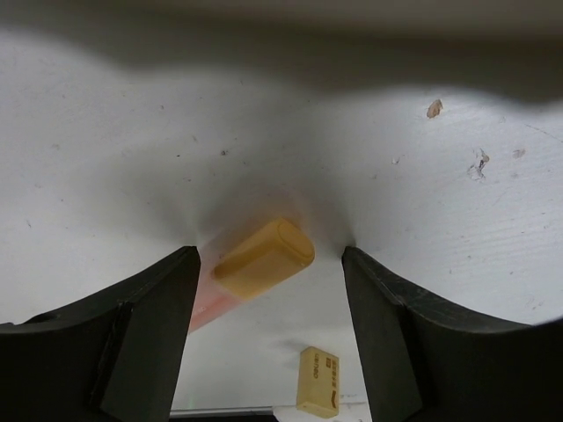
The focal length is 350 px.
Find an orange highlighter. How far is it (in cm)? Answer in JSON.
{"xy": [278, 251], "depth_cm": 12.8}
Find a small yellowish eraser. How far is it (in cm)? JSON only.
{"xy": [318, 387], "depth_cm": 18.9}
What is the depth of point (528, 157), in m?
0.109
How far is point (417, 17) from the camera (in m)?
0.088
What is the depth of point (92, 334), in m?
0.068
